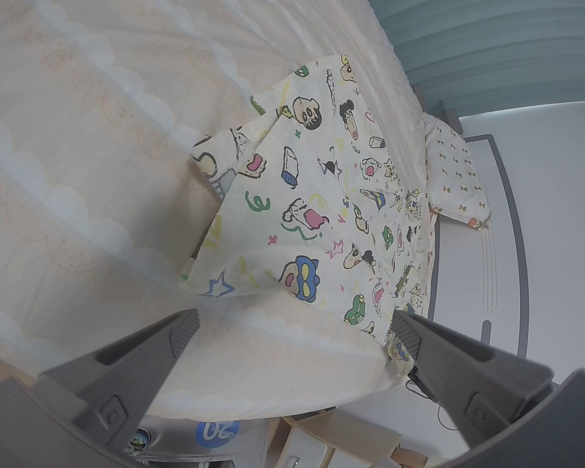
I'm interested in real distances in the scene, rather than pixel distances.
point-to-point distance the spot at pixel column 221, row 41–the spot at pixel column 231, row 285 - 20 centimetres
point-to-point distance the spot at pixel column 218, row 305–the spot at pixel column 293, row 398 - 15 centimetres
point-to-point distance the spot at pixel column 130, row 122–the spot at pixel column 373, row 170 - 33 centimetres
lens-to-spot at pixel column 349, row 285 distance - 24 centimetres
